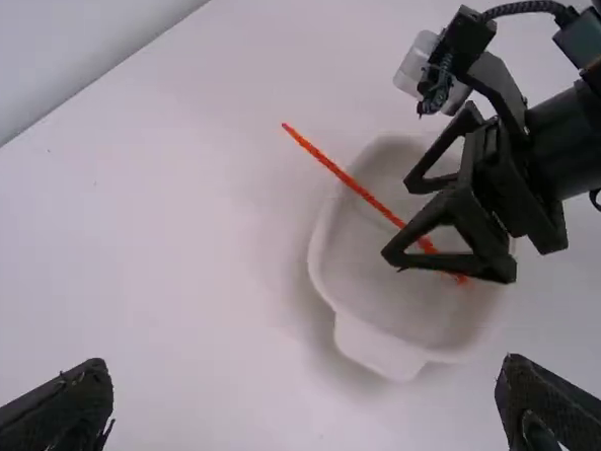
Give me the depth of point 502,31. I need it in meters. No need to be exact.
0.59 m
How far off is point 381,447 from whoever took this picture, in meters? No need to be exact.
0.25 m
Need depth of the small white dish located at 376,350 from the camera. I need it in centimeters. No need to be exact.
25 cm
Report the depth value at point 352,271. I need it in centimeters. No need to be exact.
32 cm
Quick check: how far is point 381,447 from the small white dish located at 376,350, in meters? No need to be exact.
0.06 m
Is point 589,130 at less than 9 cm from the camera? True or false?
false
